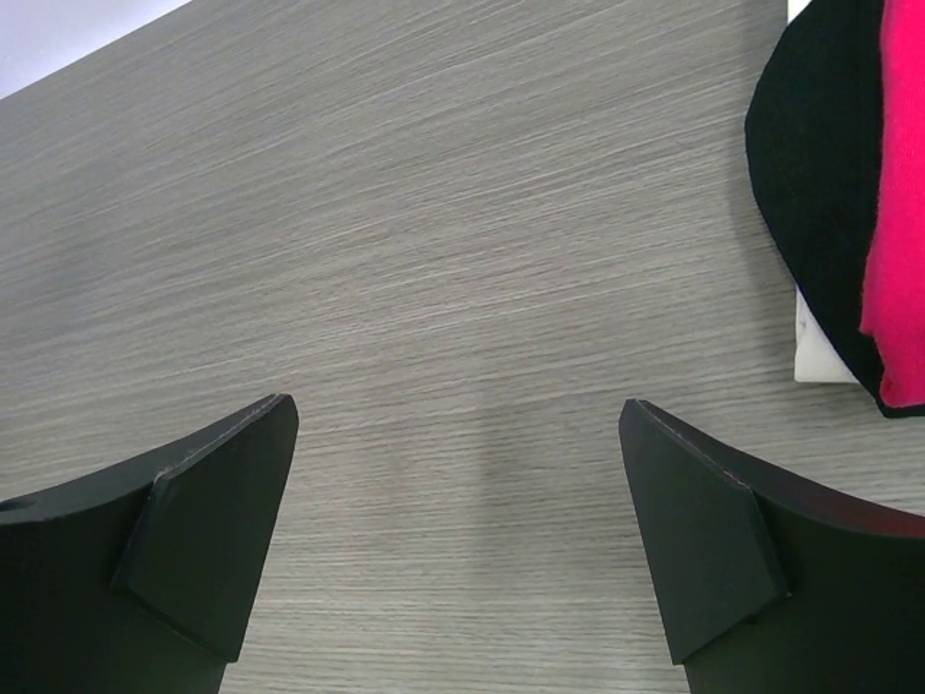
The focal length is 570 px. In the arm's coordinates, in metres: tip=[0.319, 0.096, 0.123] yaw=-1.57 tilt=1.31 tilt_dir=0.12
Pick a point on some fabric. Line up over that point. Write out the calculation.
Fabric: pixel (893, 282)
Where the gripper would land: (565, 480)
Error right in the picture ~ 0.108 m
Error up in the picture ~ 0.025 m
Picture right, in the arm's axes = (cos(yaw), sin(yaw)) = (cos(-1.57), sin(-1.57)) = (0.001, -1.000)
Picture up, in the arm's axes = (-sin(yaw), cos(yaw)) = (1.000, 0.001)
Move = error right * picture right + error up * picture up = 0.108 * (0.001, -1.000) + 0.025 * (1.000, 0.001) = (0.025, -0.108) m
Goal = tip + move = (0.319, 0.096) + (0.025, -0.108) = (0.344, -0.012) m
Distance to move = sqrt(0.025**2 + (-0.108)**2) = 0.111 m
Already lined up (within 0.02 m)? 0.111 >= 0.02, so no
